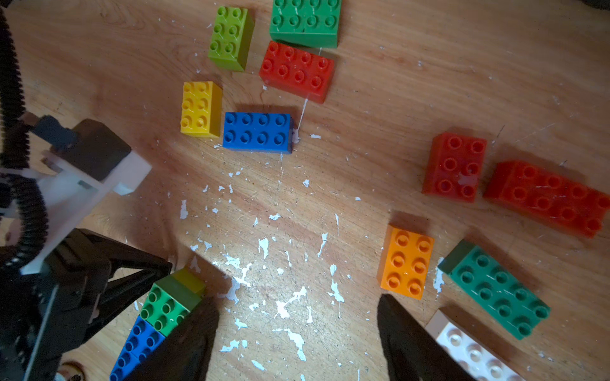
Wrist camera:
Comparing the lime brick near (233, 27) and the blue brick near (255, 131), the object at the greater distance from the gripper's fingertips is the lime brick.
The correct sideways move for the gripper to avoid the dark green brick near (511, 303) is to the left.
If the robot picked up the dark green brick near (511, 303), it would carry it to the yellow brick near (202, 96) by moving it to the left in the frame.
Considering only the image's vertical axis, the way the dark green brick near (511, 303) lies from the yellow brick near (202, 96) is down.
